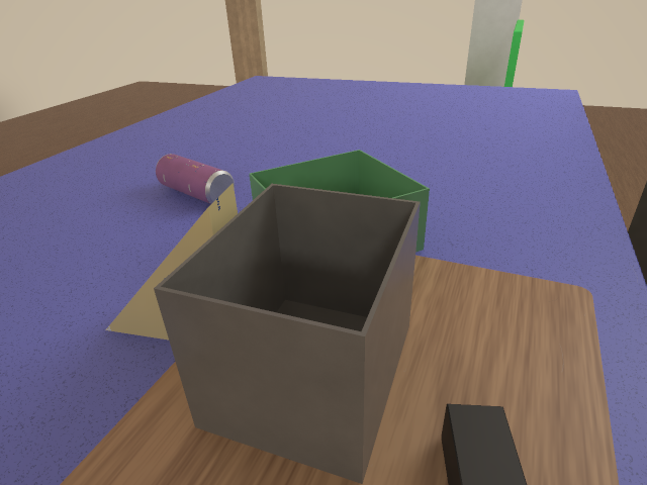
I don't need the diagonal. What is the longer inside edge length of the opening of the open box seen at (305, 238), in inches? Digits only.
6
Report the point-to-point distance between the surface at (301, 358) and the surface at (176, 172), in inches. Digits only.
19
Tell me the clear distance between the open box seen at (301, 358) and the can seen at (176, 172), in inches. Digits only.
10
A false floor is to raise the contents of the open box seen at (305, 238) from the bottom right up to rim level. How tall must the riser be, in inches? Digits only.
5
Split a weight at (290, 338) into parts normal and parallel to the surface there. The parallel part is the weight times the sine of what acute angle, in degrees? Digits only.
90
